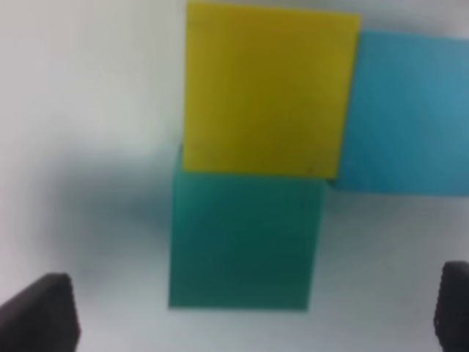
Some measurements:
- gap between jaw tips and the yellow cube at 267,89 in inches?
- ~2.1 in
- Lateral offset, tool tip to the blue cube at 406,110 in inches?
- right by 1.7 in
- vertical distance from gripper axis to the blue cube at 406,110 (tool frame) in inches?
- up by 1.7 in
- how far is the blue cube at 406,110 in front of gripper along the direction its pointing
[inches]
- ~0.7 in
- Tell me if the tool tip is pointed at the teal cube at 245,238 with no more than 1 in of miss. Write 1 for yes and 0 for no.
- 1
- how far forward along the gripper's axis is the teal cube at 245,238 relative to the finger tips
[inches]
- ~0.3 in
